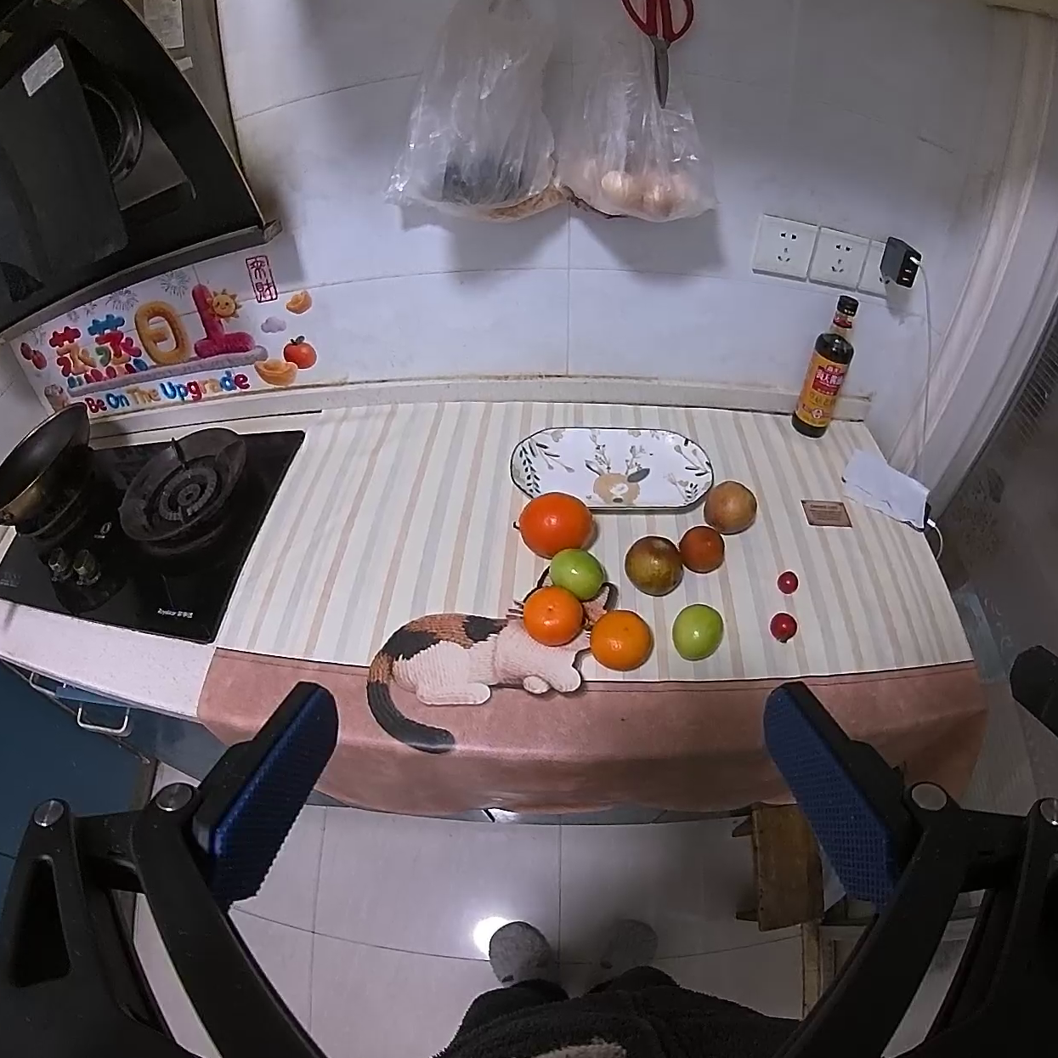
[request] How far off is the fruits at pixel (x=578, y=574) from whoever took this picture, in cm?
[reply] 56.2 centimetres or so.
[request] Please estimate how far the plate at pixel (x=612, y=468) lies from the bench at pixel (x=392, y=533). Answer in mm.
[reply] Somewhere around 311 millimetres.
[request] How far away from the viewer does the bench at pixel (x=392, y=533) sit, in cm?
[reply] 65.6 centimetres.
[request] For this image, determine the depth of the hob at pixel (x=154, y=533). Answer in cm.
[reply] Somewhere near 62.3 centimetres.
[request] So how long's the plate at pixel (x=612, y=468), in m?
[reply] About 0.282 metres.
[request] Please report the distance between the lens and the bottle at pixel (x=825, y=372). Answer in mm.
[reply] Depth: 684 millimetres.
